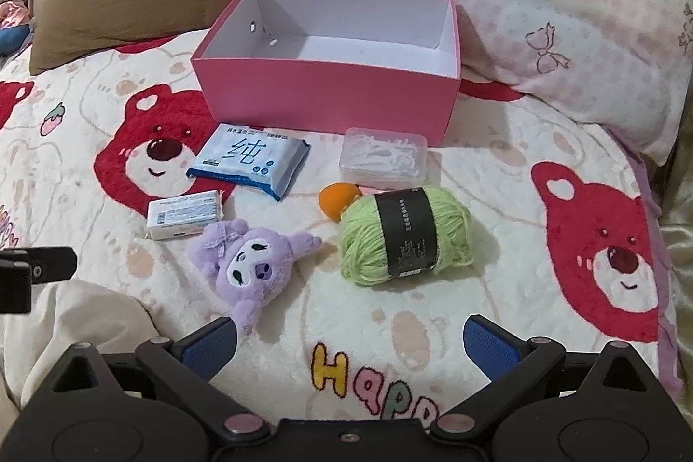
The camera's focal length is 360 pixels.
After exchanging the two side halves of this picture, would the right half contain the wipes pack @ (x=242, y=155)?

yes

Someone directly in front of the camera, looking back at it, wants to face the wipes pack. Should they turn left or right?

right

